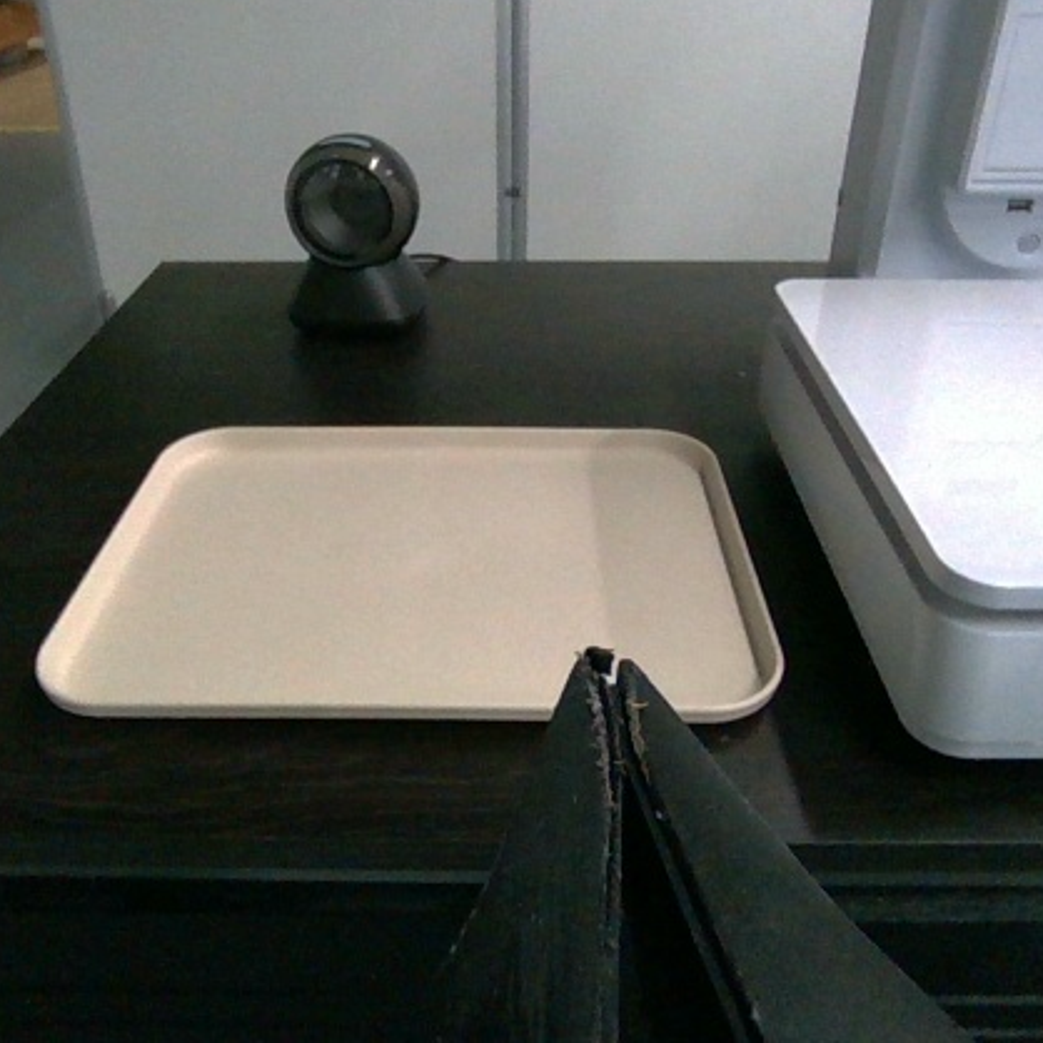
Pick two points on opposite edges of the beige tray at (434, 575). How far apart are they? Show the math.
Real size ≈ 30.5 cm
Opposite edges: (86, 575), (752, 575)
Apparent size = 752 - 86 = 666 px
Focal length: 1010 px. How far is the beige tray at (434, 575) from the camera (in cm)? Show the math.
Distance from the camera = focal length · real size / apparent size = 1010 · 30.5 / 666 = 46.3 cm
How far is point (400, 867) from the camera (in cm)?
35.1
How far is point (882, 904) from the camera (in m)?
0.35
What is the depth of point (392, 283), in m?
0.72
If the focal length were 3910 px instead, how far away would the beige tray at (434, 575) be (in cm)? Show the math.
Distance from the camera = focal length · real size / apparent size = 3910 · 30.5 / 666 = 179.1 cm
